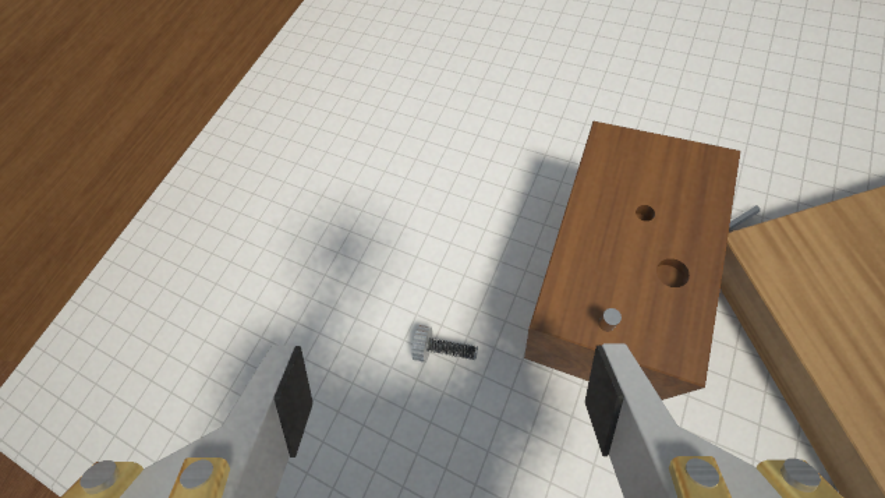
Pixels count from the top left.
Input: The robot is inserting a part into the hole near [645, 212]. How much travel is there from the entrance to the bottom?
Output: 0.7 cm
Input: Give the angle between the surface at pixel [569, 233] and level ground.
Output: 0 degrees
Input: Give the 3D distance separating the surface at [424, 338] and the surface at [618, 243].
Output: 8.3 cm
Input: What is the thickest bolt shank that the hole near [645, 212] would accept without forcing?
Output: 0.6 cm
